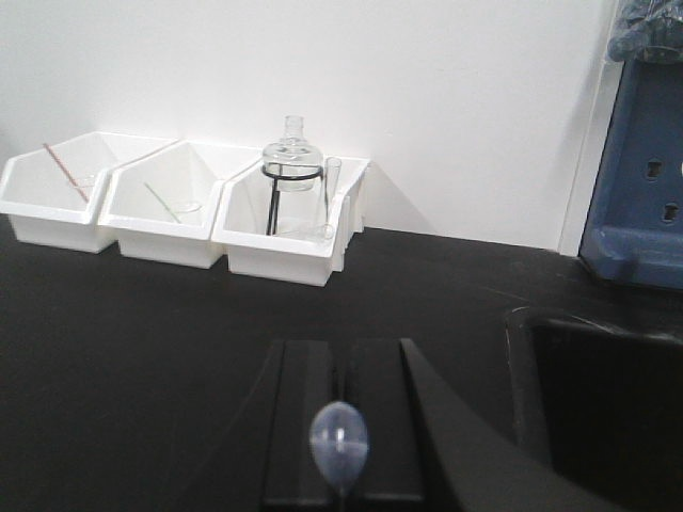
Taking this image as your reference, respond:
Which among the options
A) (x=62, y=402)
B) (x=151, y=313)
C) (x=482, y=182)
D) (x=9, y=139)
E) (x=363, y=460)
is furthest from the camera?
(x=9, y=139)

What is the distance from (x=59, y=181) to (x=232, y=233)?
0.324 metres

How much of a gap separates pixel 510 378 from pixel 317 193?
335 millimetres

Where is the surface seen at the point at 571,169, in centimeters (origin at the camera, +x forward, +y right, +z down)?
(73.5, 31.5, -9.5)

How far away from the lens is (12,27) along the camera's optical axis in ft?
2.742

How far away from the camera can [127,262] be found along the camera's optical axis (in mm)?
694

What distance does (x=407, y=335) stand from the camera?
57.0cm

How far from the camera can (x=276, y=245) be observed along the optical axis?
62.3 cm

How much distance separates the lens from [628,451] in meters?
0.549

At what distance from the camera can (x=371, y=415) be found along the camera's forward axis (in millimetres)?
91

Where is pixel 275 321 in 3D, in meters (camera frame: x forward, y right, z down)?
(0.583, -0.075, 0.093)

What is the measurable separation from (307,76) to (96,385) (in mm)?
497

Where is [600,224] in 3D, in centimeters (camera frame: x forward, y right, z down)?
(72.5, 35.0, -1.8)

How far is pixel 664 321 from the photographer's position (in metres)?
0.607

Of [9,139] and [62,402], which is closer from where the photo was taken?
[62,402]

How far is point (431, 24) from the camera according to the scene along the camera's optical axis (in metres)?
0.700

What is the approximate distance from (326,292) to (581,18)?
464mm

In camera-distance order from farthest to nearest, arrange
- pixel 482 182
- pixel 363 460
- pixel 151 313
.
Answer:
pixel 482 182 > pixel 151 313 > pixel 363 460

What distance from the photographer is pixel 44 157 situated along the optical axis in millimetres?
759

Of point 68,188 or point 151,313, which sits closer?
point 151,313

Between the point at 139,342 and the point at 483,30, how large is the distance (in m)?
0.563

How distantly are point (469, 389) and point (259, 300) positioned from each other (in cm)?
26.0

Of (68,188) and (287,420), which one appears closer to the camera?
(287,420)
